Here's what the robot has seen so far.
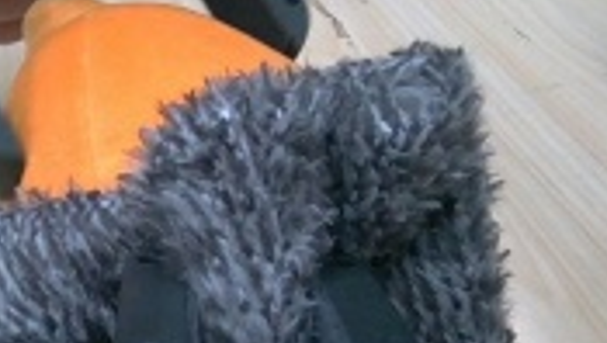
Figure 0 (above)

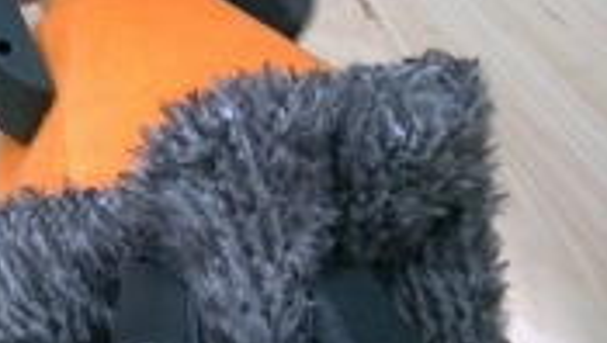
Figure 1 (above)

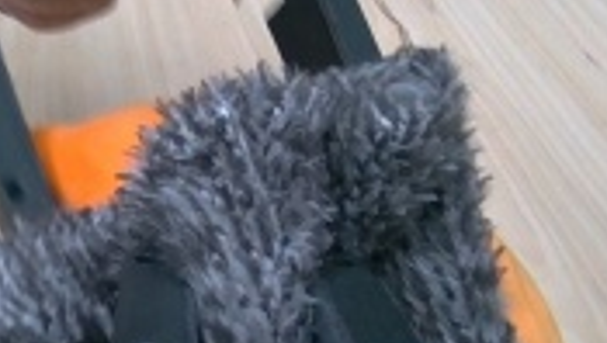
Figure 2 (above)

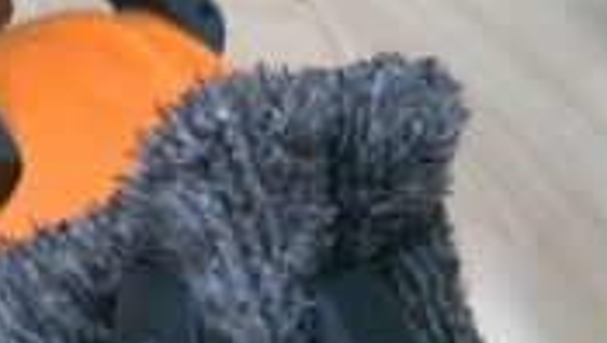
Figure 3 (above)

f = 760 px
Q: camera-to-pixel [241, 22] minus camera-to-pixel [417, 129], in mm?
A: 283
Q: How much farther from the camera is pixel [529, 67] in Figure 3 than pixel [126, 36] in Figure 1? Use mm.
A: 192
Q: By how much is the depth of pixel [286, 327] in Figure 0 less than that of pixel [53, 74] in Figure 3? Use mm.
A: 54
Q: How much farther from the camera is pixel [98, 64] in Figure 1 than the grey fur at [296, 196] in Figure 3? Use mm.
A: 48
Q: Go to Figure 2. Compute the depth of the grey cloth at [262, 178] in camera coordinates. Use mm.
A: 86
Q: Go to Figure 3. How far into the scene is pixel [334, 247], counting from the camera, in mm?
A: 88
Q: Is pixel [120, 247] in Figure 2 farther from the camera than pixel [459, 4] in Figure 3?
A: no
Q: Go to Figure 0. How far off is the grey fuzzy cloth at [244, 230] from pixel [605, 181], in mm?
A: 259
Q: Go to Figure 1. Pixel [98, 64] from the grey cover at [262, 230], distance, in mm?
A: 64
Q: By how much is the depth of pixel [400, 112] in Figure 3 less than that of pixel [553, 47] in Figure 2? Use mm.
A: 309
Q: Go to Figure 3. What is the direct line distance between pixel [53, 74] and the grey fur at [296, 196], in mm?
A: 69
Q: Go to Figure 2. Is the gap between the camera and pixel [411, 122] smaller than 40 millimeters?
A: no
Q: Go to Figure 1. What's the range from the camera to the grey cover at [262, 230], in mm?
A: 82
